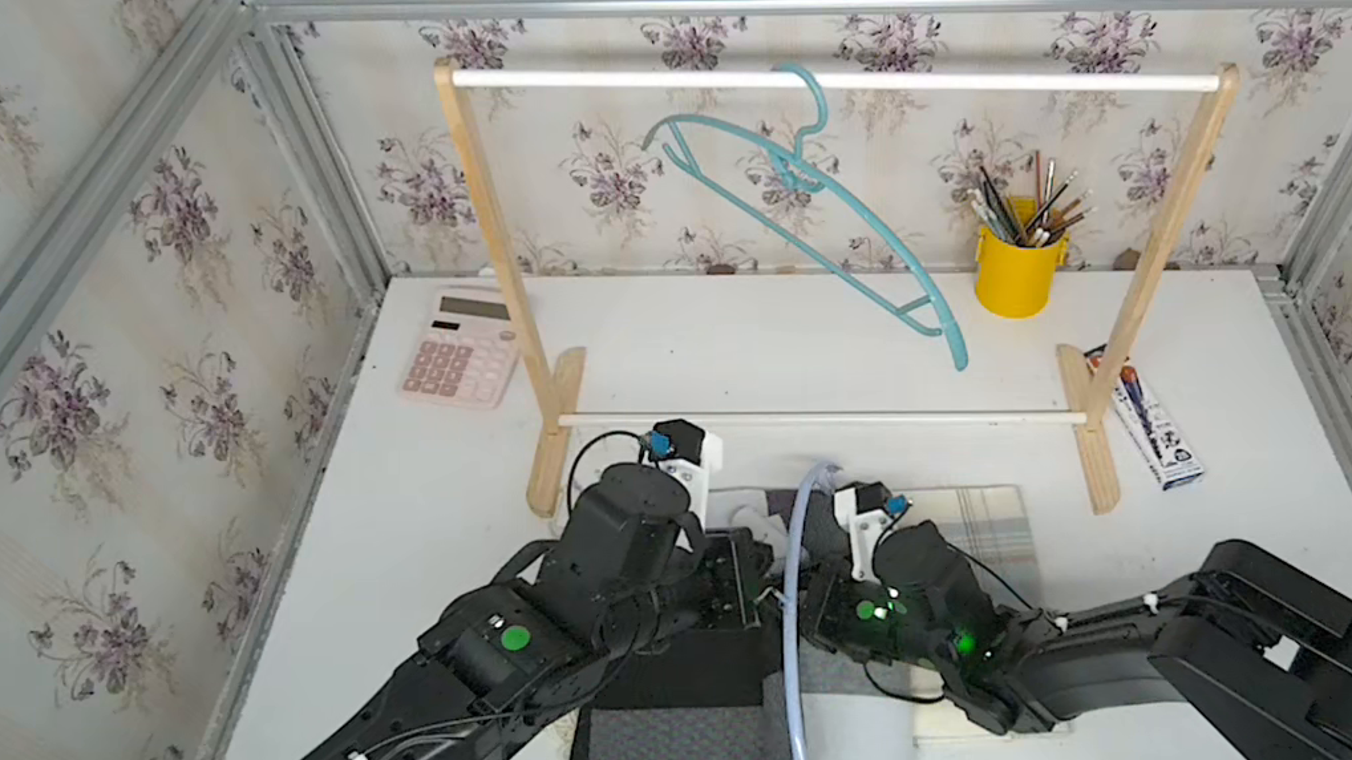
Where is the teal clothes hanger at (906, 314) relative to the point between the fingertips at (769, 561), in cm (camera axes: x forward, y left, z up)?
5.5, -11.3, 19.7
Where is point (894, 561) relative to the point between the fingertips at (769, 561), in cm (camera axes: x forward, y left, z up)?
-4.3, -9.4, 0.9
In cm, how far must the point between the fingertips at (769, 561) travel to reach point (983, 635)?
17.3
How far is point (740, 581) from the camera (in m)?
0.656
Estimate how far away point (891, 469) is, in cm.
102.8
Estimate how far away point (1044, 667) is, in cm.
64.2
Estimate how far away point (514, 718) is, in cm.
51.7
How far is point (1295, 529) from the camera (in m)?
1.009
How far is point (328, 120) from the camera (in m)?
1.090
